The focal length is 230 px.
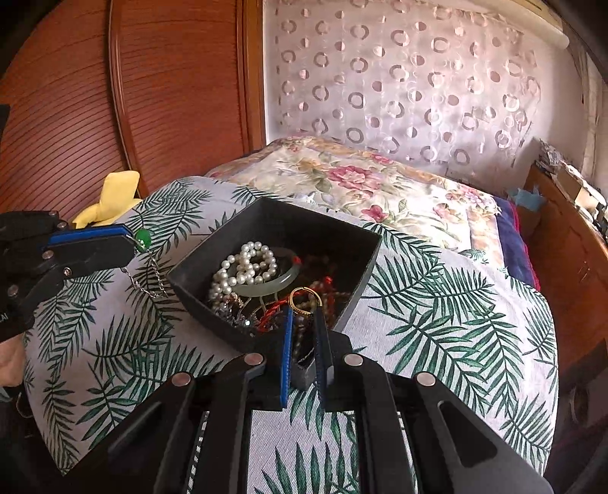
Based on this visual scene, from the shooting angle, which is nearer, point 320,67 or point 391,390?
point 391,390

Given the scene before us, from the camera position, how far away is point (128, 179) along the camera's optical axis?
1.586ft

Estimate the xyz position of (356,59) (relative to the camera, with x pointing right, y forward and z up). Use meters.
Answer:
(0.425, 1.324, 1.562)

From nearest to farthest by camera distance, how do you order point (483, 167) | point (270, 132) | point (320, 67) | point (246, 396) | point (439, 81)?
point (246, 396)
point (439, 81)
point (483, 167)
point (320, 67)
point (270, 132)

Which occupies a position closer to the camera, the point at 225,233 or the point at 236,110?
the point at 225,233

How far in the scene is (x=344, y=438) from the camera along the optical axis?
4.86 inches

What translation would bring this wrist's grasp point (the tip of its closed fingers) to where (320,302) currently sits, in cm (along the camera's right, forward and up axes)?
(1.2, 3.8, 0.3)

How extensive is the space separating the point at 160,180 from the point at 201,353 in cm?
93.7

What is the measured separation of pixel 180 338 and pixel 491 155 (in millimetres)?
2149

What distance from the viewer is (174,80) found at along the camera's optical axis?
652mm

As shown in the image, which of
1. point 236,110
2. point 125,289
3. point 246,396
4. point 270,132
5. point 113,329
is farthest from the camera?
point 270,132

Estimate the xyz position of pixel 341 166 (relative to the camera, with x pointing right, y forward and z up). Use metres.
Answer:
(0.192, 1.110, 0.455)

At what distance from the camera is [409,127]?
60.36 inches

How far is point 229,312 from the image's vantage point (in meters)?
0.180

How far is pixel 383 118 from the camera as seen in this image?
5.197 feet

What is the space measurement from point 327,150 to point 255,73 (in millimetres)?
1203

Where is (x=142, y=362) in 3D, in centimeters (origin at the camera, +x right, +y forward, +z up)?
(-14.3, 15.7, -9.4)

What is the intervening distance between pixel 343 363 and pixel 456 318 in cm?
17.6

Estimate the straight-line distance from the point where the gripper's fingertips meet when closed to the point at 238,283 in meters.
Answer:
0.083

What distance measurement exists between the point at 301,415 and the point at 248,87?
1.399 metres

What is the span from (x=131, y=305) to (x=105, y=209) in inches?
18.07

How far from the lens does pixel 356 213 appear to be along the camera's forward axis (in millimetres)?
789

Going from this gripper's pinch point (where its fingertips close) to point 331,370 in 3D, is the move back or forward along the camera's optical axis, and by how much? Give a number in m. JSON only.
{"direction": "back", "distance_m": 0.054}

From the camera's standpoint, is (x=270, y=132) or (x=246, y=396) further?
(x=270, y=132)

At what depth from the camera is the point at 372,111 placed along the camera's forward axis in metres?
1.585

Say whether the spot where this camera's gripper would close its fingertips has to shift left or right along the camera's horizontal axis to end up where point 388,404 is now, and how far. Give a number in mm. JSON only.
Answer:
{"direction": "right", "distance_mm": 24}

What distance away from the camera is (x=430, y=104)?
132.1 cm
